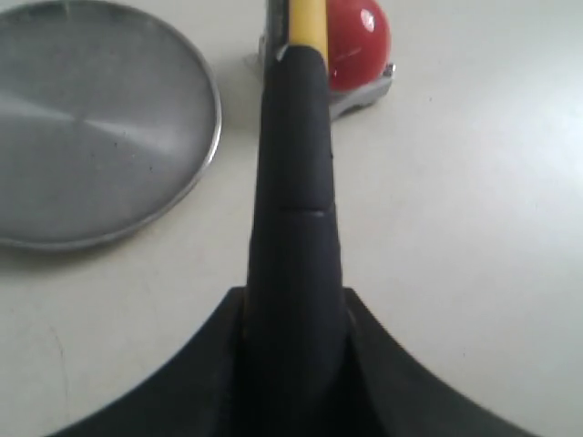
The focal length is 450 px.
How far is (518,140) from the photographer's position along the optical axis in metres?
0.389

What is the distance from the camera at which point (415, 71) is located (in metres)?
0.406

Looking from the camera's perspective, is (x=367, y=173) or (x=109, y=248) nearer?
(x=109, y=248)

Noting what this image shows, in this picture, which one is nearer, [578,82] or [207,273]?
[207,273]

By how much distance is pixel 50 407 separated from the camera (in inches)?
9.98

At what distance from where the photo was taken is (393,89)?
0.392 metres

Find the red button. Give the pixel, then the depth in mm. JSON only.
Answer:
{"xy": [359, 41], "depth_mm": 320}

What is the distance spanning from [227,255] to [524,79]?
0.322 metres

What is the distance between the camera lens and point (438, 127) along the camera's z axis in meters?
0.382

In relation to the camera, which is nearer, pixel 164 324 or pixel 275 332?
pixel 275 332

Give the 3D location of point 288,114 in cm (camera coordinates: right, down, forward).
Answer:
(0.0, -1.9, 10.2)

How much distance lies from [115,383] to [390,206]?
0.722ft

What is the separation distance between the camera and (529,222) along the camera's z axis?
0.355m

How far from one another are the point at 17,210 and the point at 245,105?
0.177 m

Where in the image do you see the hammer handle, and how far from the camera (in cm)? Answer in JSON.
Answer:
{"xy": [297, 182], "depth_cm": 9.3}

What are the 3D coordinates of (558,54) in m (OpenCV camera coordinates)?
(0.263, -0.141, 0.444)

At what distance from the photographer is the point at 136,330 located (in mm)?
277

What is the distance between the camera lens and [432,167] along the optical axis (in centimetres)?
36.4

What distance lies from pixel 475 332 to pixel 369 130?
171 mm
